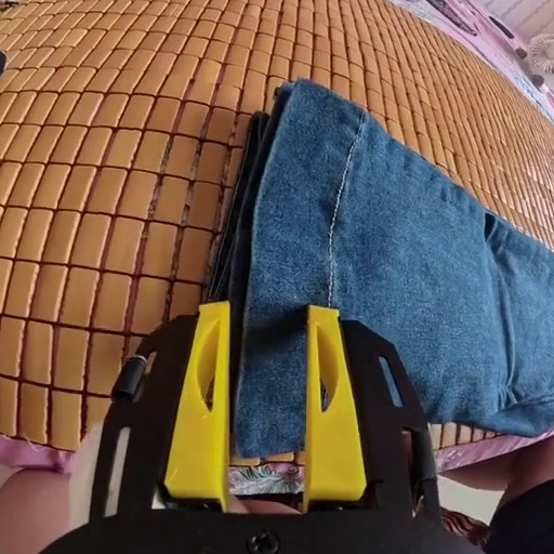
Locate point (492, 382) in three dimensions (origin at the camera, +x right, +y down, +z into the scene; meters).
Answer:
(0.192, 0.089, 0.219)

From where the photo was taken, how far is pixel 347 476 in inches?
2.33

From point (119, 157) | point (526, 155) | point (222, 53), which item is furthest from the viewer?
point (526, 155)

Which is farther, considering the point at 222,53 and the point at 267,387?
the point at 222,53

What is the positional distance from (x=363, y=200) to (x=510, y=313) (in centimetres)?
21.5

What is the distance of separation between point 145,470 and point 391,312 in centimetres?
17.2

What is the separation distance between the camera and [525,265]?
30.1cm

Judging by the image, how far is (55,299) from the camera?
0.534 feet

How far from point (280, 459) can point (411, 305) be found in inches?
5.41

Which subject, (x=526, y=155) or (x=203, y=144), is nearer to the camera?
(x=203, y=144)

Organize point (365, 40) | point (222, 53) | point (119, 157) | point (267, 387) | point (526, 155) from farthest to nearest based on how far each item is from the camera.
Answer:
1. point (526, 155)
2. point (365, 40)
3. point (222, 53)
4. point (119, 157)
5. point (267, 387)

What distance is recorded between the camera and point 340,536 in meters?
0.043

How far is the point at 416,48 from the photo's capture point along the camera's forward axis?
0.422 metres

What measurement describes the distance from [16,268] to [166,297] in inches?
4.28

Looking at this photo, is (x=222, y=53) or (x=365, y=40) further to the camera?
(x=365, y=40)

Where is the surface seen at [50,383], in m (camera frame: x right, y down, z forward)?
(-0.139, 0.062, 0.148)

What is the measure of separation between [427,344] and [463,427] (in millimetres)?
117

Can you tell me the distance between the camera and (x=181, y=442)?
6.5 cm

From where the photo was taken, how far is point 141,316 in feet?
0.580

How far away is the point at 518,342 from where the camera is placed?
0.851 ft

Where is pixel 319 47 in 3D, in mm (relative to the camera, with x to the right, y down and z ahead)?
(52, -282, 314)

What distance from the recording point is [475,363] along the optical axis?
21.6 cm

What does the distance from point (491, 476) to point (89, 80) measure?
809 mm
